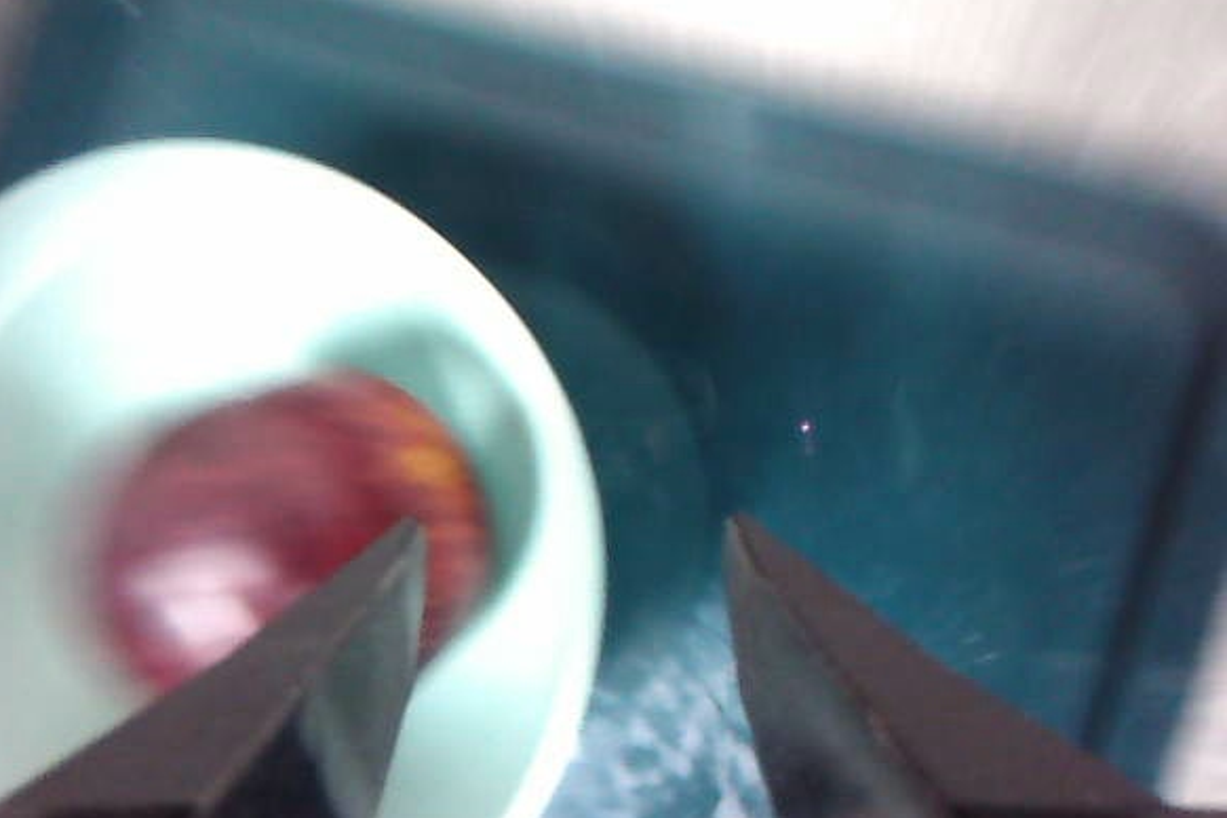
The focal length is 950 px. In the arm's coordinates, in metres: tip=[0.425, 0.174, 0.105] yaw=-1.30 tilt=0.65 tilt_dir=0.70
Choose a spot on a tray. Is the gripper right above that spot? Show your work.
Tray: pixel (932, 412)
Where the gripper would land: (605, 548)
Offset right in the picture ≈ 0.048 m
Offset up in the picture ≈ 0.025 m
Picture right, in the arm's axes = (cos(yaw), sin(yaw)) = (cos(-1.30), sin(-1.30)) = (0.267, -0.964)
Picture up, in the arm's axes = (-sin(yaw), cos(yaw)) = (0.964, 0.267)
Move = offset right * picture right + offset up * picture up = 0.048 * (0.267, -0.964) + 0.025 * (0.964, 0.267) = (0.037, -0.040) m
Goal = tip + move = (0.425, 0.174) + (0.037, -0.040) = (0.462, 0.134) m
Distance to move = sqrt(0.037^2 + (-0.040)^2) = 0.054 m
Lined up (within 0.02 m)? 0.054 >= 0.02, so no
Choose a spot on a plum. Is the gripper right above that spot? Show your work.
Plum: pixel (281, 526)
Where the gripper would land: (605, 548)
Offset right in the picture ≈ -0.051 m
Offset up in the picture ≈ 0.002 m
Picture right, in the arm's axes = (cos(yaw), sin(yaw)) = (cos(-1.30), sin(-1.30)) = (0.267, -0.964)
Picture up, in the arm's axes = (-sin(yaw), cos(yaw)) = (0.964, 0.267)
Move = offset right * picture right + offset up * picture up = -0.051 * (0.267, -0.964) + 0.002 * (0.964, 0.267) = (-0.012, 0.050) m
Goal = tip + move = (0.425, 0.174) + (-0.012, 0.050) = (0.413, 0.224) m
Distance to move = sqrt((-0.012)^2 + 0.050^2) = 0.051 m
Lined up (within 0.02 m)? 0.051 >= 0.02, so no
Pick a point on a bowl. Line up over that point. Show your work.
Bowl: pixel (26, 367)
Where the gripper would land: (605, 548)
Offset right in the picture ≈ -0.108 m
Offset up in the picture ≈ 0.029 m
Picture right, in the arm's axes = (cos(yaw), sin(yaw)) = (cos(-1.30), sin(-1.30)) = (0.267, -0.964)
Picture up, in the arm's axes = (-sin(yaw), cos(yaw)) = (0.964, 0.267)
Move = offset right * picture right + offset up * picture up = -0.108 * (0.267, -0.964) + 0.029 * (0.964, 0.267) = (-0.001, 0.112) m
Goal = tip + move = (0.425, 0.174) + (-0.001, 0.112) = (0.424, 0.286) m
Distance to move = sqrt((-0.001)^2 + 0.112^2) = 0.112 m
Lined up already (within 0.02 m)? 0.112 >= 0.02, so no
